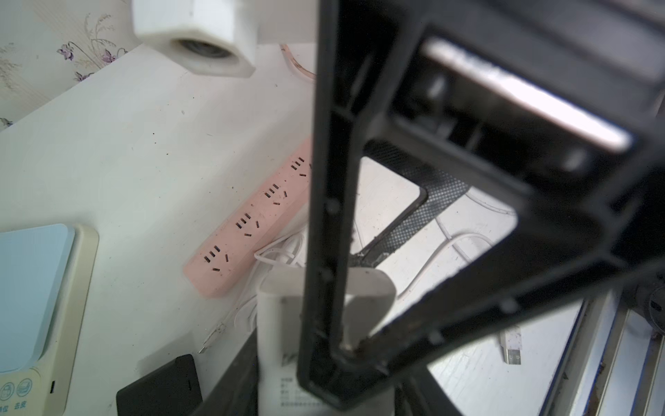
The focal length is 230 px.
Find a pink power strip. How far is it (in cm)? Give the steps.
Location: (222, 259)
Endpoints: (243, 204), (276, 236)
Apparent size = √((276 - 243)² + (236 - 204)²) = 46 px
Physical size ≈ 4.7 cm
Depth = focal length · physical size / apparent size = 230 · 4.7 / 46 = 23.5 cm
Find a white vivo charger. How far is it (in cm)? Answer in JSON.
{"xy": [285, 399], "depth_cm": 6.4}
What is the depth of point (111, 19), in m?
0.391
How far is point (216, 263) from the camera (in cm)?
22.9
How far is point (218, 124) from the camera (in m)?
0.331
